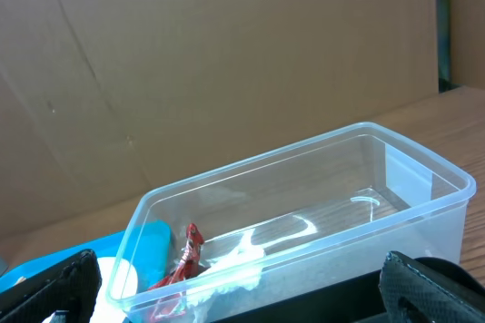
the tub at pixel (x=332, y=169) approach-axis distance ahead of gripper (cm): 29.0
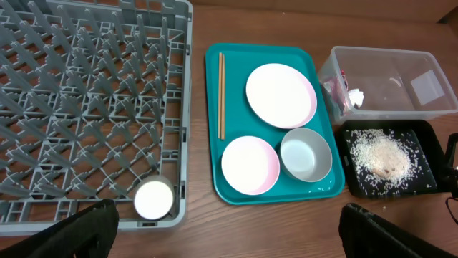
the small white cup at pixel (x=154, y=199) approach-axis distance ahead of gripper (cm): 19.4
